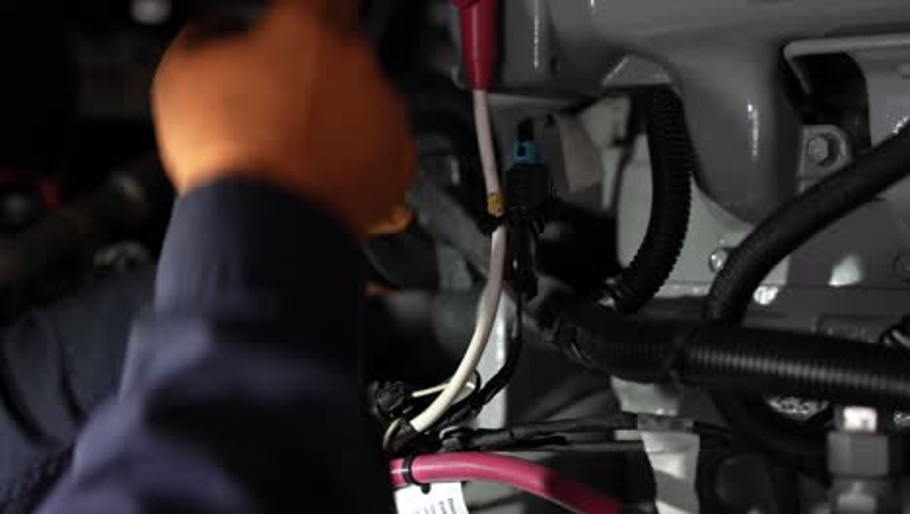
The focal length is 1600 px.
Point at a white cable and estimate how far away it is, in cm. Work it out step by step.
Pixel: (492, 275)
Edges: (422, 431), (485, 92)
Apparent size = sqrt((485 - 422)^2 + (431 - 92)^2) = 345 px
True size ≈ 18.7 cm
Depth = focal length * true size / apparent size = 1600 * 18.7 / 345 = 86.7 cm
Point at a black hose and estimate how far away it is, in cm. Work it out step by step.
Pixel: (662, 205)
Edges: (636, 310), (677, 98)
Apparent size = sqrt((677 - 636)^2 + (310 - 98)^2) = 216 px
True size ≈ 12.2 cm
Depth = focal length * true size / apparent size = 1600 * 12.2 / 216 = 90.4 cm
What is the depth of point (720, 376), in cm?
79.6
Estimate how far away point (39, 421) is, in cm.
112.2
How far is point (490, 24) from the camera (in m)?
0.92
